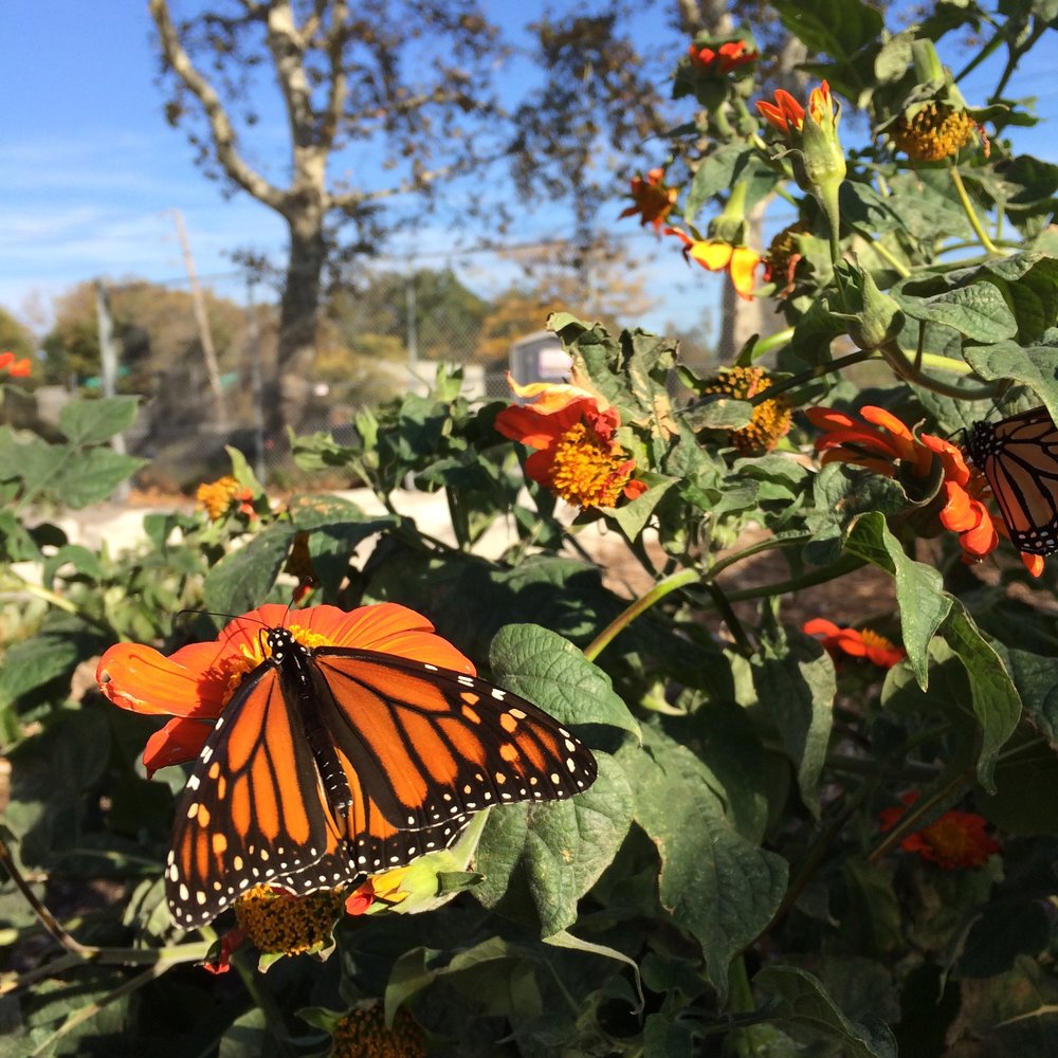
1. Distance between the green leaf at 701,855 and the monarch butterfly at 352,770 please
(in m) Just the number.
0.090
2. Please tell me the depth of the monarch butterfly at 352,770 as seen from the camera. (in m) Just the number.
0.340
3. What is the length of the yellow disc florets at 288,918 at its widest or tallest, whichever is longer? (in m) Just the number.
0.022
4. Can you estimate how long the orange flower at 238,654 is? (in m) Just the number.
0.071
5. What's the distance from my viewpoint to the green leaf at 701,855? (in m) Just the number.
0.373
